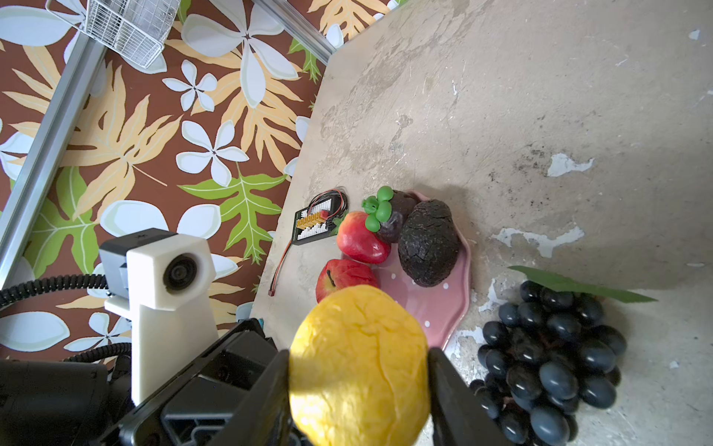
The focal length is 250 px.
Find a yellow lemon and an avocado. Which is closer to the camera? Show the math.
Yellow lemon: at (360, 401), depth ≈ 7.7 cm
Avocado: at (429, 243), depth ≈ 22.9 cm
Compare the depths: 7.7 < 22.9
Closer to the camera: yellow lemon
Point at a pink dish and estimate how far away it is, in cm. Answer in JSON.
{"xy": [436, 305], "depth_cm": 26.4}
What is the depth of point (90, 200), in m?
0.46
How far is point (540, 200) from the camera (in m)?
0.23
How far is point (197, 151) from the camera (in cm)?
55.8
